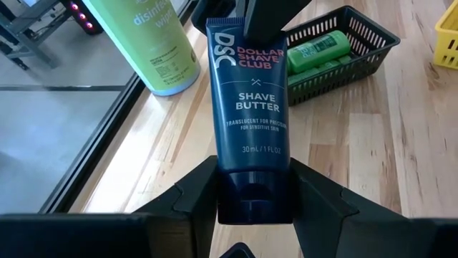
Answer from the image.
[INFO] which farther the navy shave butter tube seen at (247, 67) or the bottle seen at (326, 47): The bottle.
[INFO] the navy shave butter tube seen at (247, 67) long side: 78 mm.
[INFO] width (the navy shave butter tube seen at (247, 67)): 32 mm.
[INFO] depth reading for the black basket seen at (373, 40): 303 mm.
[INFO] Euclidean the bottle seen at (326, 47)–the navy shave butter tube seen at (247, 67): 253 mm.
